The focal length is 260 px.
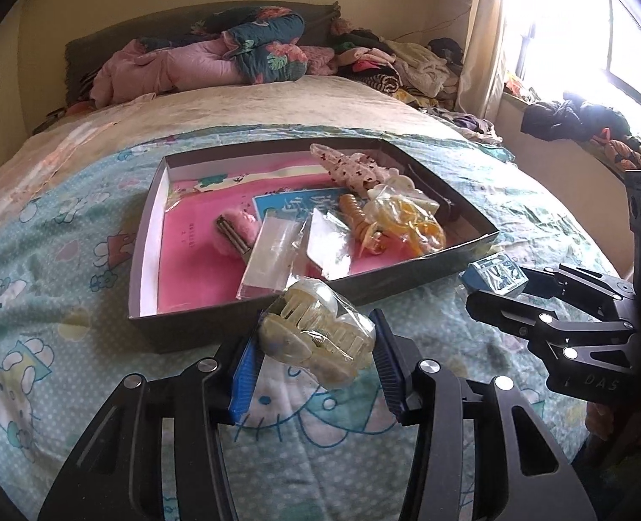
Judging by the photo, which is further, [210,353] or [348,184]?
[348,184]

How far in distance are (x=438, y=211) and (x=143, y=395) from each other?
0.907 feet

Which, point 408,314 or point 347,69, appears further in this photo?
point 347,69

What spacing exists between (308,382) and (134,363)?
0.108 meters

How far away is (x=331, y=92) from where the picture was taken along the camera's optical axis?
83.6 centimetres

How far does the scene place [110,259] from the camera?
6.93 inches

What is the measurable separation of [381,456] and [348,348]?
0.080 meters

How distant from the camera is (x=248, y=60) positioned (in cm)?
85.7

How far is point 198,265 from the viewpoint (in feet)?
0.620

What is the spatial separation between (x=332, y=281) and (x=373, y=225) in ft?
0.288

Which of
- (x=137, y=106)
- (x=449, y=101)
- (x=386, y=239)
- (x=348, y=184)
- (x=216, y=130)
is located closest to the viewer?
(x=386, y=239)

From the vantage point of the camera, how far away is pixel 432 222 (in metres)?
0.220

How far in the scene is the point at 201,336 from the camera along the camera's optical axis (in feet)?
0.437

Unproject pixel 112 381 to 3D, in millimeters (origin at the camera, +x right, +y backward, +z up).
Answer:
(-127, -109, -75)

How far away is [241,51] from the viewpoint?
0.837 meters

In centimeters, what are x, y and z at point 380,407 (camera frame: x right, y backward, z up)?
(3.4, -12.9, -8.4)

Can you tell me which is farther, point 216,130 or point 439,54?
point 439,54

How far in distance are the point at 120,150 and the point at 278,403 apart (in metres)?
0.489

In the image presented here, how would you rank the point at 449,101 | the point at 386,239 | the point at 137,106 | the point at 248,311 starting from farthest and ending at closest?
the point at 449,101, the point at 137,106, the point at 386,239, the point at 248,311

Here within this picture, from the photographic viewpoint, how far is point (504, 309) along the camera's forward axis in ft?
0.364

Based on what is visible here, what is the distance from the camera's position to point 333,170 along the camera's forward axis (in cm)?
26.7

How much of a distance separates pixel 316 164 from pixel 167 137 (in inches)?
11.09

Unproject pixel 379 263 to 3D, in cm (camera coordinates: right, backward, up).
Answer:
(4.8, -20.9, -0.2)
